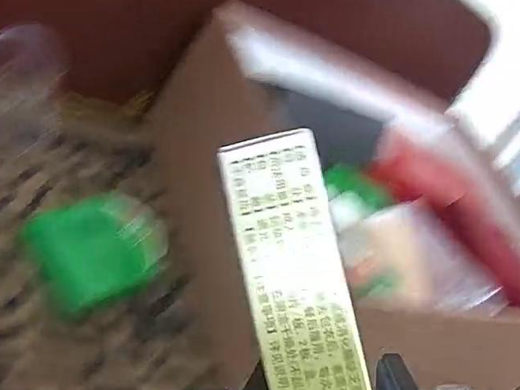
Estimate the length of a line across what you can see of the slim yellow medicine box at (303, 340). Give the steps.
Actual size ≈ 1.9 cm
Endpoints: (259, 351), (357, 328)
Size in pixels = √((357 - 259)² + (351 - 328)²) = 101 px
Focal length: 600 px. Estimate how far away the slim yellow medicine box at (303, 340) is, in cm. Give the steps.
Depth = focal length · actual size / size in pixels = 600 · 1.9 / 101 = 11.3 cm
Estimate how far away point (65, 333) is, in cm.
29.5
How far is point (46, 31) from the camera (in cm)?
37.7
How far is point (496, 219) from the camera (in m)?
0.554
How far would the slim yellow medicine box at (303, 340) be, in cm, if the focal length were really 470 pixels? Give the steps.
Depth = focal length · actual size / size in pixels = 470 · 1.9 / 101 = 8.8 cm
